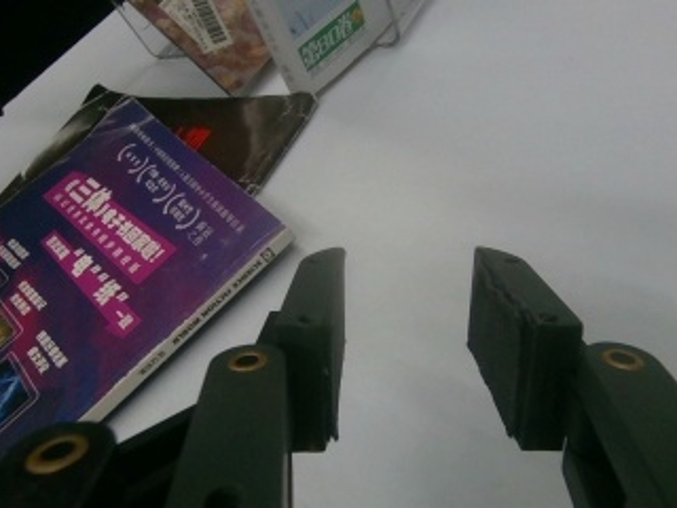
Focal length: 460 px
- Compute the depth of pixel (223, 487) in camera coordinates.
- about 1.9 in
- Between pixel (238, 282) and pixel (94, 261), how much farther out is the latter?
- about 1.7 in
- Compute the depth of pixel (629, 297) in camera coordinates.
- about 5.4 in
